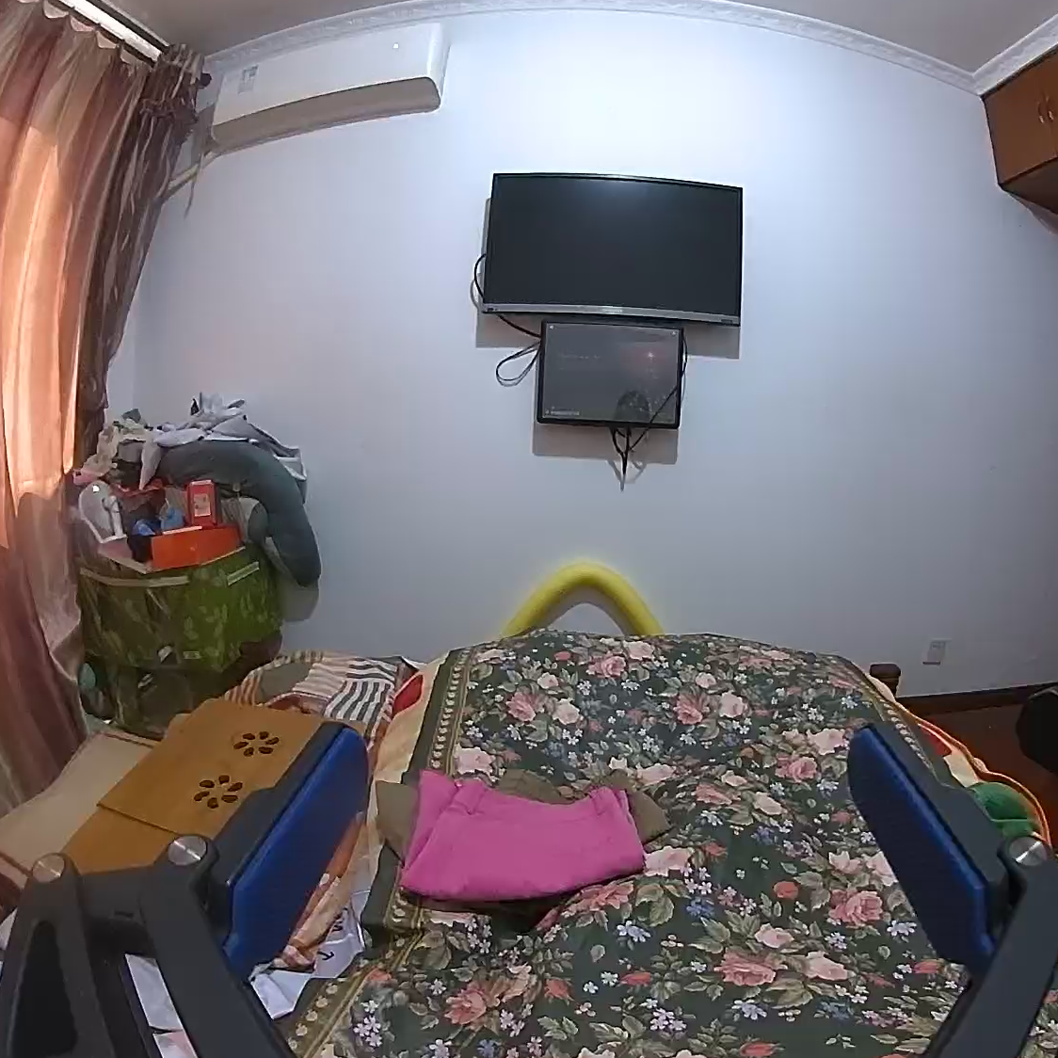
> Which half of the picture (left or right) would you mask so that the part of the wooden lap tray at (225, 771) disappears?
left
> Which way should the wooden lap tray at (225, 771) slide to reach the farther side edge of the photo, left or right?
right
